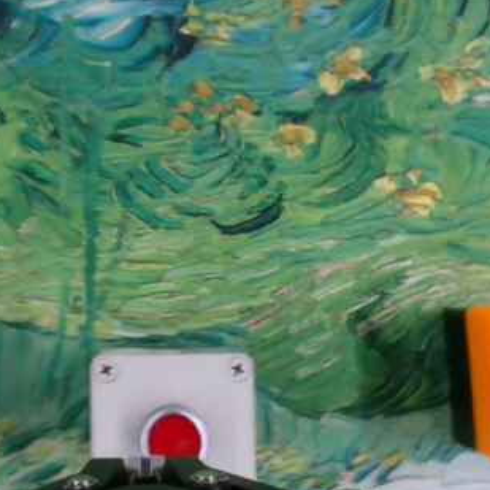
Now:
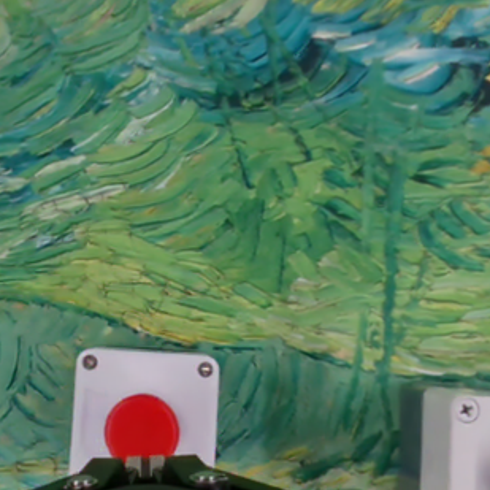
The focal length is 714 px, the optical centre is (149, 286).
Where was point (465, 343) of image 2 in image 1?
[166, 303]
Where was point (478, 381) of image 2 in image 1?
[181, 340]
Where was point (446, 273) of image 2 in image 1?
[145, 233]
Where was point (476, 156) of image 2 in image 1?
[172, 112]
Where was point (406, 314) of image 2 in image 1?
[108, 277]
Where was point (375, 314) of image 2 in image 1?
[76, 279]
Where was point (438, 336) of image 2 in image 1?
[140, 298]
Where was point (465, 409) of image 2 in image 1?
[105, 369]
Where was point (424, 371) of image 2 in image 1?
[127, 334]
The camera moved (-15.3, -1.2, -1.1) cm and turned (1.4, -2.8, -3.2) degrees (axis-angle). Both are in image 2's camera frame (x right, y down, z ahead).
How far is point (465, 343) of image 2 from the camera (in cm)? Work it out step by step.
In image 1: (166, 303)
Lens distortion: small
Corrected for the turn = (166, 303) rotated by (-1.4, 2.8, 3.2) degrees = (200, 322)
Disparity in x = 200 − 465 = -265 px
Pixels from centre = 200 − 149 = 51 px
Depth = (focal length × move right − pixels from centre × move ahead) / disparity = (714 × (-15.3) − 51 × (-1.1)) / (-265) = (-10924.2 − (-56.1)) / (-265) = -10868.1 / (-265) = 41.0 cm
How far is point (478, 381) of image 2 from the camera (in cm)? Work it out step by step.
In image 1: (181, 340)
Lens distortion: small
Corrected for the turn = (181, 340) rotated by (-1.4, 2.8, 3.2) degrees = (213, 360)
Disparity in x = 213 − 478 = -265 px
Pixels from centre = 213 − 149 = 64 px
Depth = (focal length × move right − pixels from centre × move ahead) / disparity = (714 × (-15.3) − 64 × (-1.1)) / (-265) = (-10924.2 − (-70.4)) / (-265) = -10853.8 / (-265) = 41.0 cm
